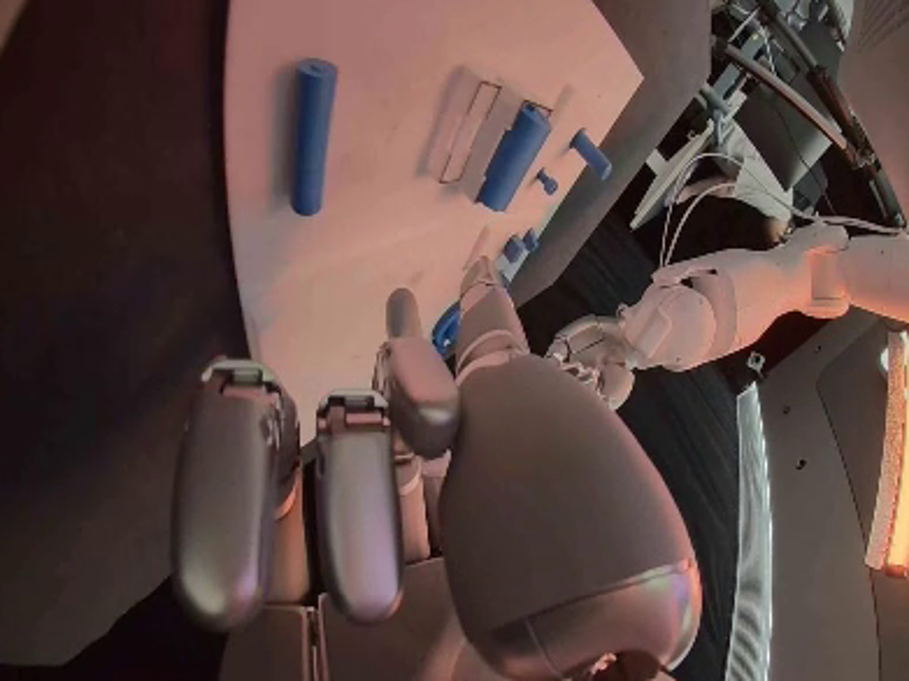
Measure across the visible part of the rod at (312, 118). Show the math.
Physical size ~ 5.0 cm
Endpoints: (308, 215), (316, 59)
Size in pixels = sqrt((316 - 308)**2 + (215 - 59)**2) = 156 px
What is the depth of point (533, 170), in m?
0.250
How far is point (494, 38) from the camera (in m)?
0.126
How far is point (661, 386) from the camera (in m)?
1.650
